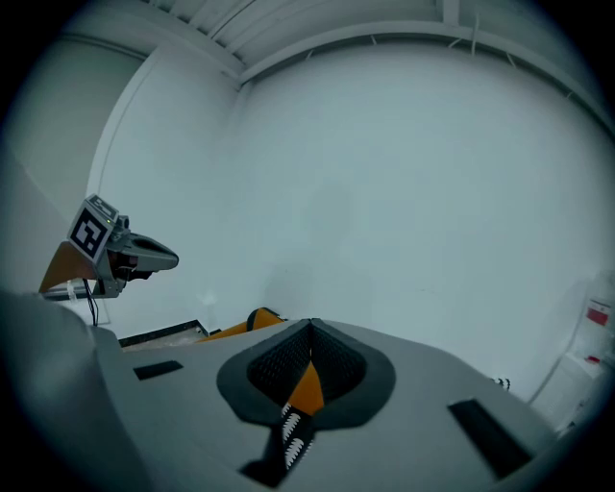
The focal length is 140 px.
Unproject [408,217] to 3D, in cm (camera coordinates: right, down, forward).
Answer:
(38.3, -11.4, 49.8)

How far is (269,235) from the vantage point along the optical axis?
0.819 m

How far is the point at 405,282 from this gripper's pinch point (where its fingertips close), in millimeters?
555

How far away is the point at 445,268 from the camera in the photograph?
42.7cm

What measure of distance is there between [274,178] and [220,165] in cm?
73.8

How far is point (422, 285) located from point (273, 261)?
0.731m

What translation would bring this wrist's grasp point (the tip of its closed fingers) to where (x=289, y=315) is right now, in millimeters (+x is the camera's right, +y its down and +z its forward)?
(-110, 331, 651)

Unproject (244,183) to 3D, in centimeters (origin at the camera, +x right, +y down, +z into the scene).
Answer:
(-47.2, -45.6, 93.3)

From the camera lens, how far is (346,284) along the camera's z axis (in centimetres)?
61.8

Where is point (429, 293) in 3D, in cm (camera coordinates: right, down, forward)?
(45.8, 18.2, 45.5)

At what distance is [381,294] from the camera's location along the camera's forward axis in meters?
0.545

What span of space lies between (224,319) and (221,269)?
440 mm

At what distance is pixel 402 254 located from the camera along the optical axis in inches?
20.12

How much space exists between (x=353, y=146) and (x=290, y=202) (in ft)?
1.387

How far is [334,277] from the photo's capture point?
2.109ft

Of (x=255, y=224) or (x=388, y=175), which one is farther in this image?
(x=255, y=224)

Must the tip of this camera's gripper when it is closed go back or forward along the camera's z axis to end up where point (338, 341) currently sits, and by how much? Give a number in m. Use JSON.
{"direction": "back", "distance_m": 0.032}

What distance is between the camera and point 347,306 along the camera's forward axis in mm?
613

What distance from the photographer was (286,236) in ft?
2.511

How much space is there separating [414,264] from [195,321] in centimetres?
177.4

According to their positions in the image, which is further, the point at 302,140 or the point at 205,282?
the point at 205,282

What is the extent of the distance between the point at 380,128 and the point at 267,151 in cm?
69.4

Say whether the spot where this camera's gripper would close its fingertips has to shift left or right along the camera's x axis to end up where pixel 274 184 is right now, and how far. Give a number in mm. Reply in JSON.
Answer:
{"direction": "left", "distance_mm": 209}

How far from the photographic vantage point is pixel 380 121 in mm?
526

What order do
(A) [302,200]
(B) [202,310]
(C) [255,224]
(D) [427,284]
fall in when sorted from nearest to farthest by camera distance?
(D) [427,284] < (A) [302,200] < (C) [255,224] < (B) [202,310]

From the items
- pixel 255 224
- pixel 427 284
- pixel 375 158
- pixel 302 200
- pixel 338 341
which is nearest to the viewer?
pixel 338 341

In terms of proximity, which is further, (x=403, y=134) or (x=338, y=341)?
(x=403, y=134)
